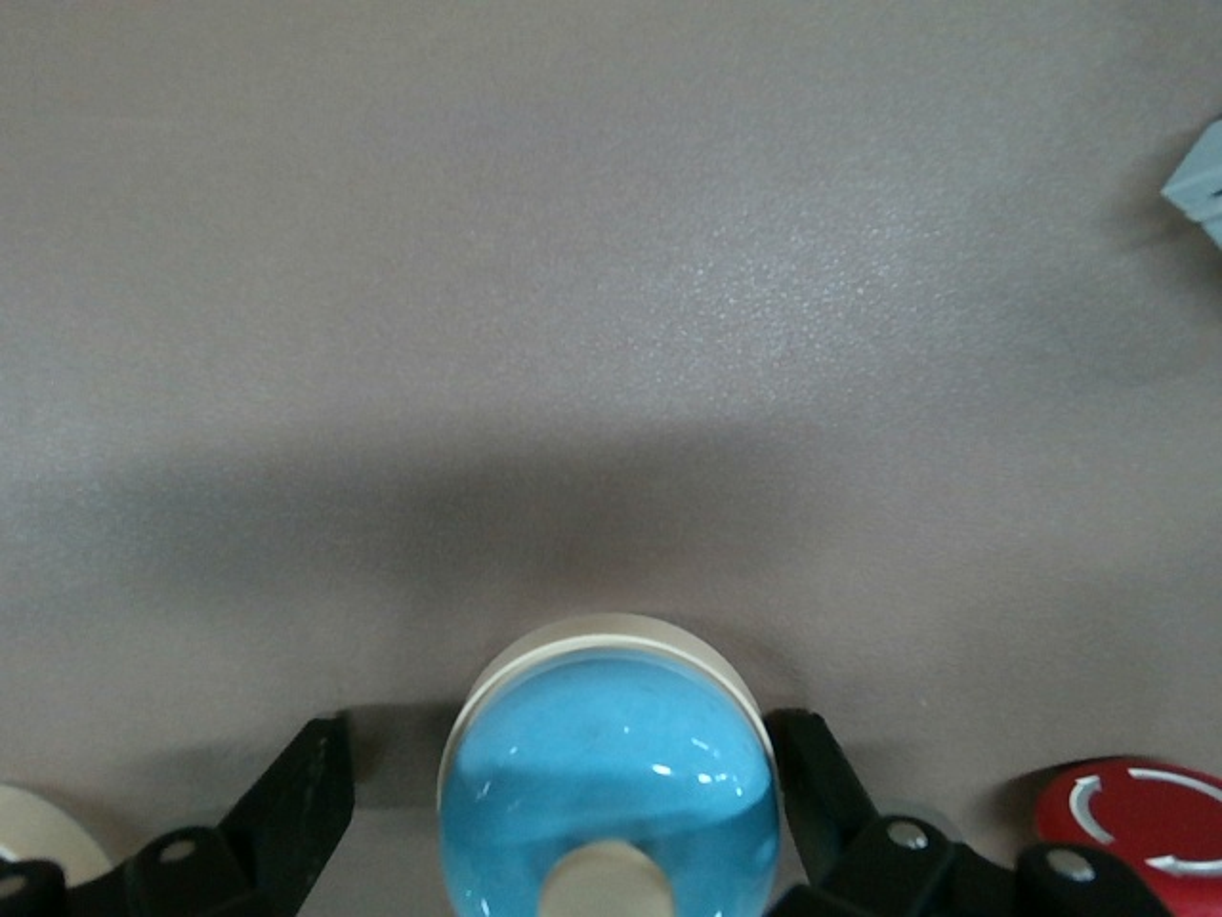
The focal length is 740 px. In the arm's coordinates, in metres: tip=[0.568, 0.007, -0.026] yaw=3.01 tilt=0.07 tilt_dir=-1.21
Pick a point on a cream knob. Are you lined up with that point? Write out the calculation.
Cream knob: at (608, 885)
Spot straight below the gripper: (566, 730)
Error right in the picture: about 0.011 m
Error up in the picture: about 0.001 m
Picture right, in the arm's axes = (cos(yaw), sin(yaw)) = (cos(3.01), sin(3.01)) = (-0.991, 0.131)
Picture up, in the arm's axes = (-sin(yaw), cos(yaw)) = (-0.131, -0.991)
Move = error right * picture right + error up * picture up = 0.011 * (-0.991, 0.131) + 0.001 * (-0.131, -0.991) = (-0.011, 0.000) m
Goal = tip + move = (0.568, 0.007) + (-0.011, 0.000) = (0.557, 0.007) m
Length of the move = sqrt((-0.011)^2 + 0.000^2) = 0.011 m
Lined up (within 0.02 m)? 0.011 < 0.02, so yes
